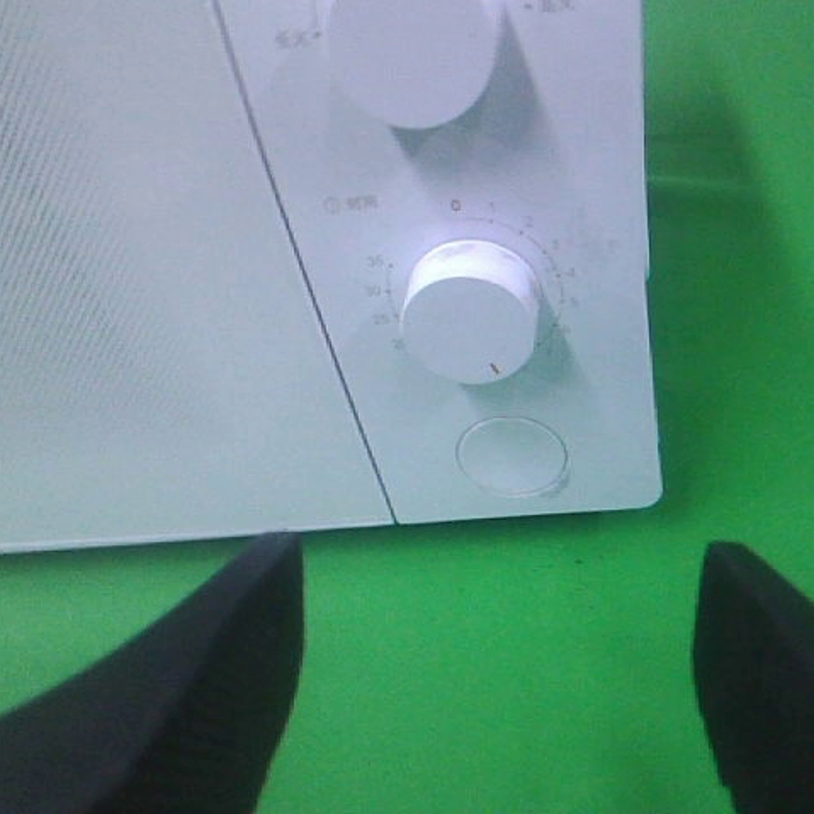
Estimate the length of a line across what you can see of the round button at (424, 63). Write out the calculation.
Real size ≈ 3.4 cm
Edges: (332, 63), (493, 63)
Apparent size = 493 − 332 = 161 px
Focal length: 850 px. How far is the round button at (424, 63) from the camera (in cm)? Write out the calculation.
Distance = focal length × real size ÷ apparent size = 850 × 3.4 ÷ 161 = 18.0 cm
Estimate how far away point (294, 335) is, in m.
0.245
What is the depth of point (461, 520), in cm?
31.0
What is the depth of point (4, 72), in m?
0.205
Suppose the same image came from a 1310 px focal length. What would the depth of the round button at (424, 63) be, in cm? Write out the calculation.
Distance = focal length × real size ÷ apparent size = 1310 × 3.4 ÷ 161 = 27.7 cm
